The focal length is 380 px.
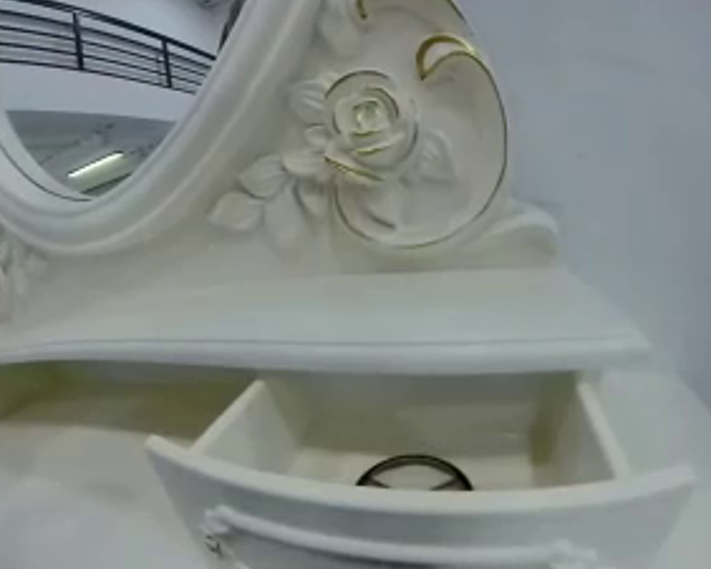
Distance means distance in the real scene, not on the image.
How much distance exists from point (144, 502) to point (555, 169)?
35.4 cm

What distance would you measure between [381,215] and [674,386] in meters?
0.265

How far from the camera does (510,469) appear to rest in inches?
6.30

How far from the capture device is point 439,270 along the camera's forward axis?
0.267 metres

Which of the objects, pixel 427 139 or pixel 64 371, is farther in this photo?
pixel 64 371

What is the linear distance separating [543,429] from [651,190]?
20.5 centimetres

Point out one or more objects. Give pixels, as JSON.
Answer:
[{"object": "open drawer", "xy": [316, 507]}]

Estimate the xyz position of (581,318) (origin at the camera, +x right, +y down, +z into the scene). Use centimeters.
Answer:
(9.8, 1.1, 15.2)

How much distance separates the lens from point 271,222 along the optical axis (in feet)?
0.960

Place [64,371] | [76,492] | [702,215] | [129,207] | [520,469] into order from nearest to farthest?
[520,469] → [76,492] → [702,215] → [129,207] → [64,371]

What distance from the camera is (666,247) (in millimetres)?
244

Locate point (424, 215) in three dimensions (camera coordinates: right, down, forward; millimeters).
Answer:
(46, -47, 261)

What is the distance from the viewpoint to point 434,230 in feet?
0.848

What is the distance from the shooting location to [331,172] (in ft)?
0.881

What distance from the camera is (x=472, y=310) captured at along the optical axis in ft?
0.569

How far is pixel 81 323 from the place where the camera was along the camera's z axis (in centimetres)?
27.9

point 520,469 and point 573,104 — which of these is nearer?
point 520,469

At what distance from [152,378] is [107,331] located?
127mm
